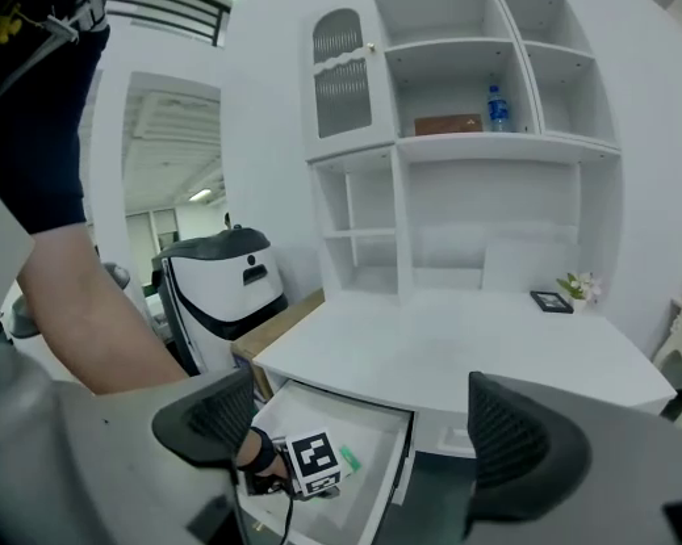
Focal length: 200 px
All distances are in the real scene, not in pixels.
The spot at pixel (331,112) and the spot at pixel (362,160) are 19.3 centimeters apart.
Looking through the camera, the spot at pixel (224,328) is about 88.1 centimeters away.
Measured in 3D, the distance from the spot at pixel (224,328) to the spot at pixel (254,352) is 35.7 centimeters.
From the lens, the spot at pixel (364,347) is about 49.6 centimeters away.
